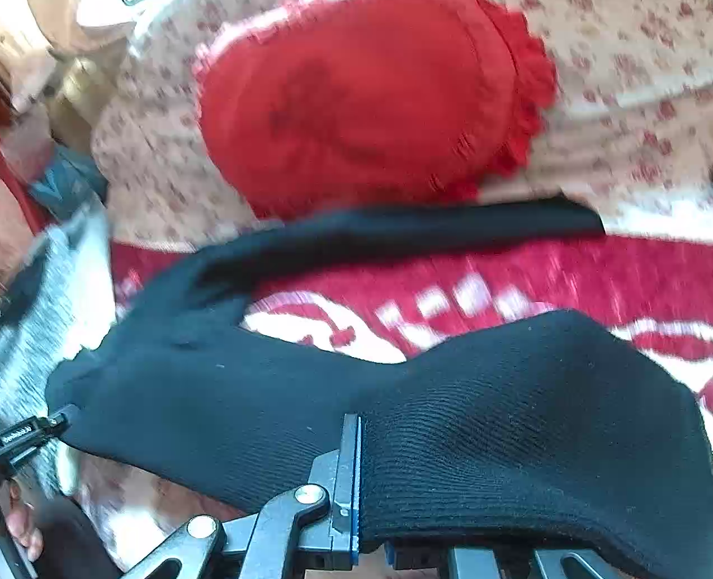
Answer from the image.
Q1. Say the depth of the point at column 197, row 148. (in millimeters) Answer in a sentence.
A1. The camera sees the point at column 197, row 148 at a depth of 542 mm.

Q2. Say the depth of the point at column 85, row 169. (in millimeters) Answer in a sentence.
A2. The camera sees the point at column 85, row 169 at a depth of 808 mm.

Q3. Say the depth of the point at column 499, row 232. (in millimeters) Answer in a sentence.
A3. The camera sees the point at column 499, row 232 at a depth of 238 mm.

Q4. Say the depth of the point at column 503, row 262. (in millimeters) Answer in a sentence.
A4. The camera sees the point at column 503, row 262 at a depth of 224 mm.

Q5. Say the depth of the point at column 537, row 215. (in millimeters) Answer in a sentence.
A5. The camera sees the point at column 537, row 215 at a depth of 233 mm.

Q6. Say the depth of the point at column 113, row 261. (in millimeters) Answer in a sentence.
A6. The camera sees the point at column 113, row 261 at a depth of 510 mm.

